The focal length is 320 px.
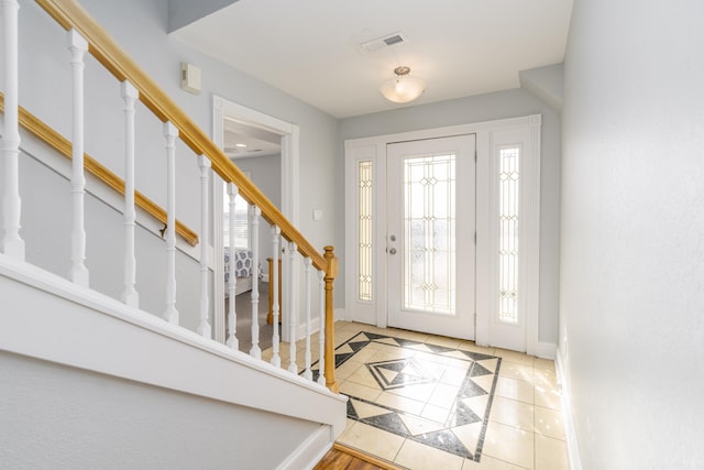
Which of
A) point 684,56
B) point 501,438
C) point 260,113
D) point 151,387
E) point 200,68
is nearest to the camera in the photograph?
point 684,56

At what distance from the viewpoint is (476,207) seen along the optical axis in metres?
3.11

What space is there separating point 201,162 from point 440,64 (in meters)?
2.10

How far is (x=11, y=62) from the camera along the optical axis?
711 mm

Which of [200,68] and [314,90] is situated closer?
[200,68]

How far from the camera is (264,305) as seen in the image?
4.58 m

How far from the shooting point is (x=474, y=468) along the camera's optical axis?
63.8 inches

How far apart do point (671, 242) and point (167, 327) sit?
3.93 ft

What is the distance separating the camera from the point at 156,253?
2.00 m

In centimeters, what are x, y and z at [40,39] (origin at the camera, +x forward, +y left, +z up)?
(157, 151, 95)

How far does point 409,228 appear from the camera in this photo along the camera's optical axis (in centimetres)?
346

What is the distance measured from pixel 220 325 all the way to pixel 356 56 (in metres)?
2.21

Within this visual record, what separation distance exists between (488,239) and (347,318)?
6.02ft

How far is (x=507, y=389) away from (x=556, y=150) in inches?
77.9

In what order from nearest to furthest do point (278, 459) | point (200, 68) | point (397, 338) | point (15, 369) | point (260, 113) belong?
1. point (15, 369)
2. point (278, 459)
3. point (200, 68)
4. point (260, 113)
5. point (397, 338)

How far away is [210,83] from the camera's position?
239 centimetres

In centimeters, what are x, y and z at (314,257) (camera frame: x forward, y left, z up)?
(175, 20, -12)

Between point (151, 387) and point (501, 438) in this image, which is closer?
point (151, 387)

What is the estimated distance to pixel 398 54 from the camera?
2367mm

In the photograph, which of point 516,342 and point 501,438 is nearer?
point 501,438

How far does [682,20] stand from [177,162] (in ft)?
7.82

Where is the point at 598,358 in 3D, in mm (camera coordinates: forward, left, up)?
(1094, -832, -415)

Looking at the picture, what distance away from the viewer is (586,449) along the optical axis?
1.28 metres
